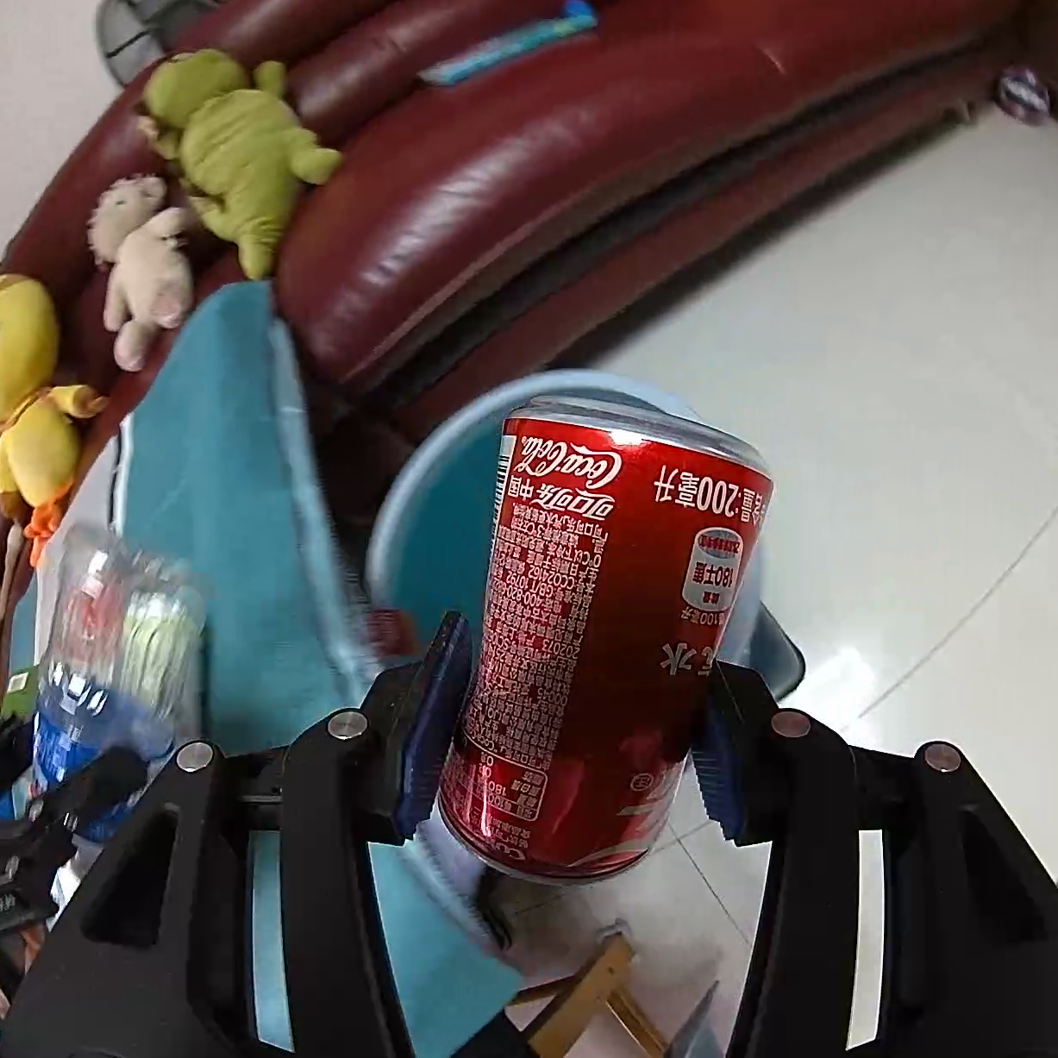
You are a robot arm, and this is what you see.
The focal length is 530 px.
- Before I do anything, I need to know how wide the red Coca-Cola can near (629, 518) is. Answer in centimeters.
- about 4.1 cm
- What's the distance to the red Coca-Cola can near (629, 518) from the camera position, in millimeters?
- about 79 mm
